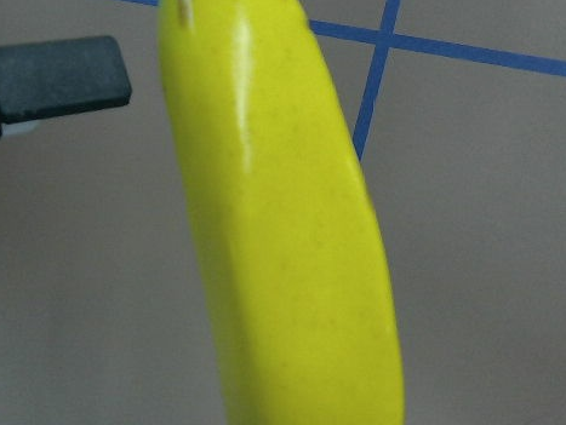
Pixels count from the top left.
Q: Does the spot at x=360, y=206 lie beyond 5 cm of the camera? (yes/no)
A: Yes
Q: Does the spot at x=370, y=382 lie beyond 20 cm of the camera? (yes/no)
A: No
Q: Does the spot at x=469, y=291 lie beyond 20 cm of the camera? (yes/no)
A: Yes
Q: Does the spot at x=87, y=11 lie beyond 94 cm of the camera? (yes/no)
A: No
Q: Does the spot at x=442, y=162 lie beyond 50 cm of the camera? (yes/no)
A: No
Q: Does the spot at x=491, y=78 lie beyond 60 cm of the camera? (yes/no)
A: No
